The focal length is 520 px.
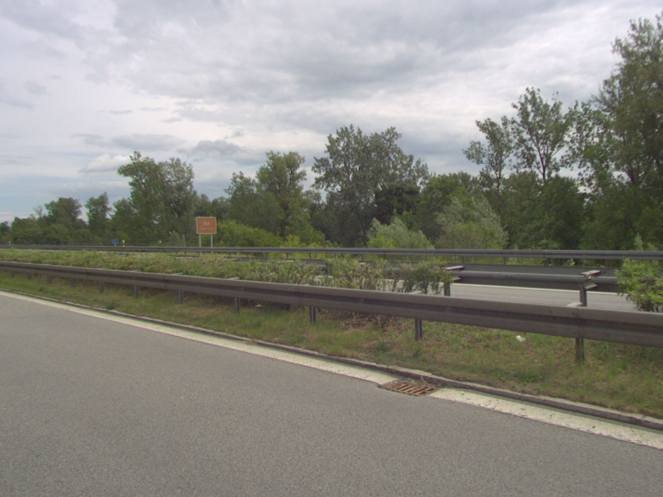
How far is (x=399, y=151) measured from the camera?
6991cm

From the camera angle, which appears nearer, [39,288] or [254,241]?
[39,288]

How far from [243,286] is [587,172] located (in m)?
47.1

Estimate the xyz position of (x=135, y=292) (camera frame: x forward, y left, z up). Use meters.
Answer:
(12.96, 4.79, -1.04)

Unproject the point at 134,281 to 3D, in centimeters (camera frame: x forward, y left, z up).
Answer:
(1130, 421, -69)

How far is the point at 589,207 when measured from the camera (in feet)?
163

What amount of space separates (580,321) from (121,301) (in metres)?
10.1

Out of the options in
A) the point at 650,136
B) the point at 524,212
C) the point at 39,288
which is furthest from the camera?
the point at 524,212

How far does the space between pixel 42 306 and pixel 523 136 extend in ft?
177

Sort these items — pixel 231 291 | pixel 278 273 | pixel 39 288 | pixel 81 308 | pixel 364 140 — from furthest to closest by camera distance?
1. pixel 364 140
2. pixel 39 288
3. pixel 81 308
4. pixel 278 273
5. pixel 231 291

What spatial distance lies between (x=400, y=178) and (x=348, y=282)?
187 ft

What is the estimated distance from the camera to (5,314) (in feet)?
36.6

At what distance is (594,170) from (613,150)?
6484mm

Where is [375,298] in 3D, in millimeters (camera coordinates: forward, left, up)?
(6549, -560, -613)

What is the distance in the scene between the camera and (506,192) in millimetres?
64449

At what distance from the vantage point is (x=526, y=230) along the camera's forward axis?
5007cm

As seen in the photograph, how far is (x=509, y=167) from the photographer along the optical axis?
57.7 metres

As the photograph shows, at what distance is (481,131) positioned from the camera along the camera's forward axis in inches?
2471

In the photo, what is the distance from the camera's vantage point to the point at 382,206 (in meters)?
63.0

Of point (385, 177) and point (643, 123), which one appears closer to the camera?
point (643, 123)

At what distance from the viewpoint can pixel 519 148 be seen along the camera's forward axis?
56.0 m

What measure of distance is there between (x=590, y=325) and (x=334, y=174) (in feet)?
212

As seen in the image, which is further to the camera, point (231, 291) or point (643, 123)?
point (643, 123)
